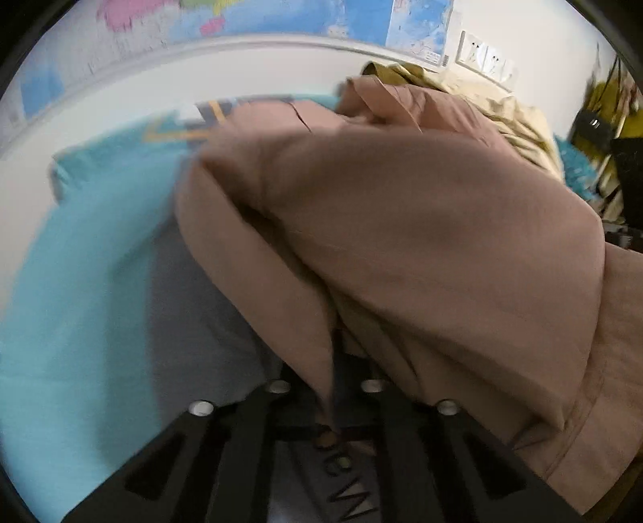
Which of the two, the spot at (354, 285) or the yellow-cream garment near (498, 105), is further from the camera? yellow-cream garment near (498, 105)
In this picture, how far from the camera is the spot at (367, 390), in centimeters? 7.7
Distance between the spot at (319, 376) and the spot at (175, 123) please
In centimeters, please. 37.3
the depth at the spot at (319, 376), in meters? 0.086
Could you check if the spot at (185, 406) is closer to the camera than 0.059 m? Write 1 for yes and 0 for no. 0
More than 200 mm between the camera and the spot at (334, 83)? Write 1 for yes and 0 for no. 1
